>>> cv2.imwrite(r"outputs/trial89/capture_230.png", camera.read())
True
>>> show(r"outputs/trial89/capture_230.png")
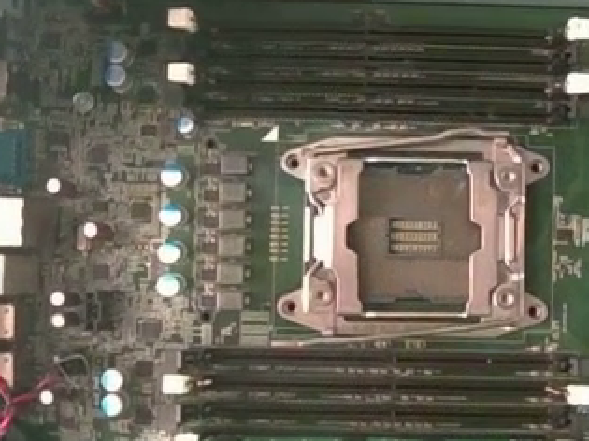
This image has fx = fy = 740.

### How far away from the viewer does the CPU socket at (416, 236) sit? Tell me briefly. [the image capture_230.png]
Looks like 28.2 centimetres.

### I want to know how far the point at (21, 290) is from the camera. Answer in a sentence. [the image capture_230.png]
I'd say 28.7 centimetres.

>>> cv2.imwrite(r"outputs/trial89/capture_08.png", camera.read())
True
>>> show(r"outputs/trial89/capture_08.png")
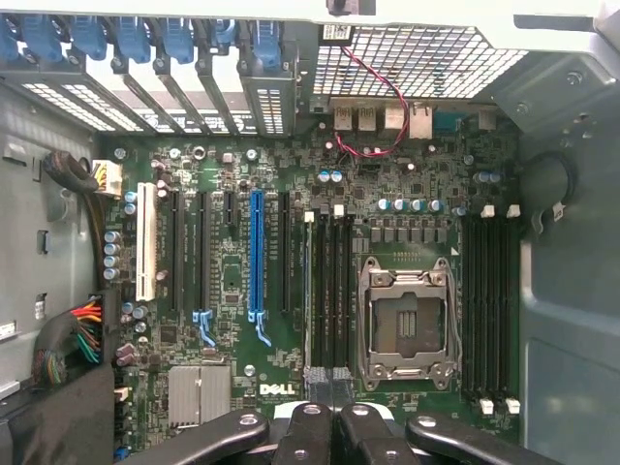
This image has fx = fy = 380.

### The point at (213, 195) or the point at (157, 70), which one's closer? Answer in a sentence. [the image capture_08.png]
Pretty sure it's the point at (157, 70).

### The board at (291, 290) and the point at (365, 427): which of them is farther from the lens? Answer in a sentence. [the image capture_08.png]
The board at (291, 290), it's more distant.

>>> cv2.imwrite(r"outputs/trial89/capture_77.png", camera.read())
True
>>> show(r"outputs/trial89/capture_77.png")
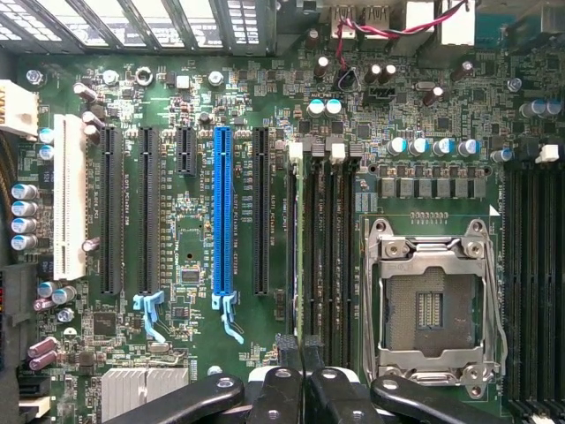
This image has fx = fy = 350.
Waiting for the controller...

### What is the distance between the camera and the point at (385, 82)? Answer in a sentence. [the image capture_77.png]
It's 19.4 centimetres away.

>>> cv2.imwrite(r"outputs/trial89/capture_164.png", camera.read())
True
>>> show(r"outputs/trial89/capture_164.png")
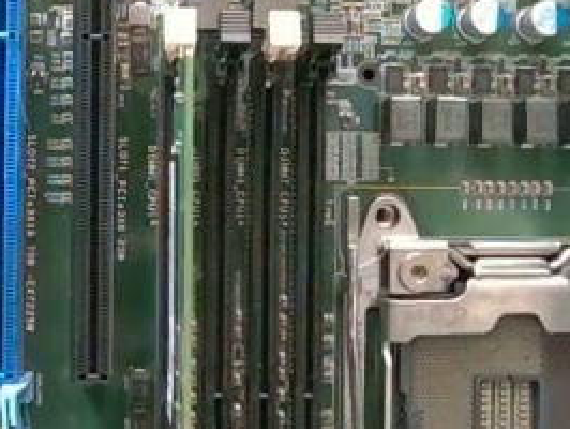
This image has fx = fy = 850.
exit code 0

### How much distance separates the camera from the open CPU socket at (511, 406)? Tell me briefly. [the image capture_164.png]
20.9 centimetres.

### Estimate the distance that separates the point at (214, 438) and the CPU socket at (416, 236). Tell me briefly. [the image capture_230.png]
10.7 centimetres or so.

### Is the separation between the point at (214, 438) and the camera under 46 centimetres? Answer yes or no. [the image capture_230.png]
yes

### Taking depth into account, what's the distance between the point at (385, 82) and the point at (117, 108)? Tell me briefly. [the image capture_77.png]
Looks like 15.1 centimetres.

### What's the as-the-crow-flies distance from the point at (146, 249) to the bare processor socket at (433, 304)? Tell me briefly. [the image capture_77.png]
16.4 centimetres or so.

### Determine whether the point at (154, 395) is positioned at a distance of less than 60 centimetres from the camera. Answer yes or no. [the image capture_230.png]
yes

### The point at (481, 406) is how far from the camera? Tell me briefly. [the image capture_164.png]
Maybe 20.7 centimetres.

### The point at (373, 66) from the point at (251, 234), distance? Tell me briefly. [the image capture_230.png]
Estimated: 8.1 centimetres.

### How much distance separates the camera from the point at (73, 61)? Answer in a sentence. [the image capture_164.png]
The point at (73, 61) sits about 18.2 centimetres away.

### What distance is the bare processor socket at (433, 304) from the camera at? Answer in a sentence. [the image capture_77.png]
I'd estimate 19.7 centimetres.

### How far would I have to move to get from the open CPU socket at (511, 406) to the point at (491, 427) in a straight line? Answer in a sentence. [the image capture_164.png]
My estimate is 0.7 centimetres.

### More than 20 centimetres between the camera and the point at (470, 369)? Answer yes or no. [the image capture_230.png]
yes

